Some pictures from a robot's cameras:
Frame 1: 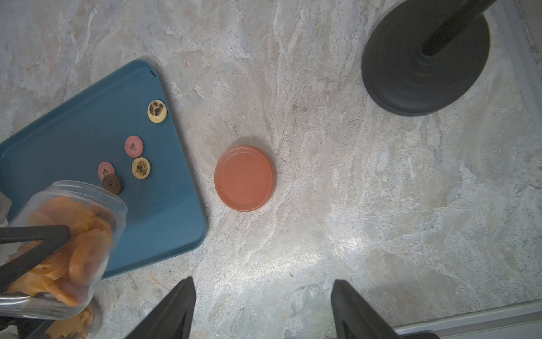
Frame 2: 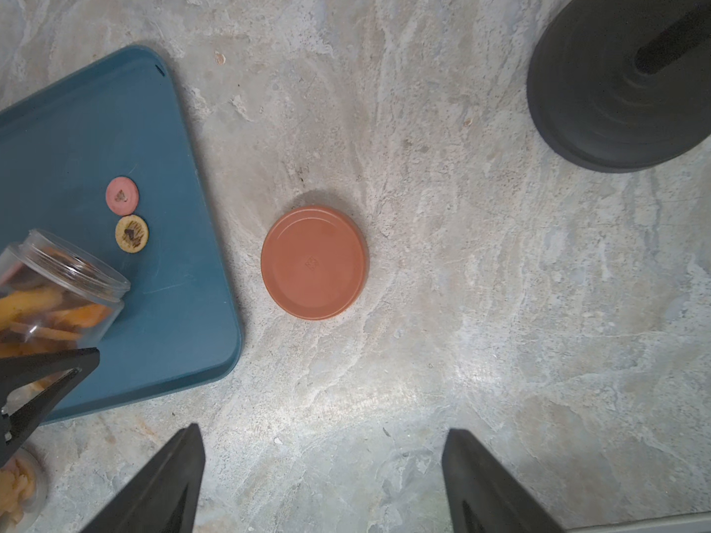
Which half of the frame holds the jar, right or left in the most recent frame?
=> Left
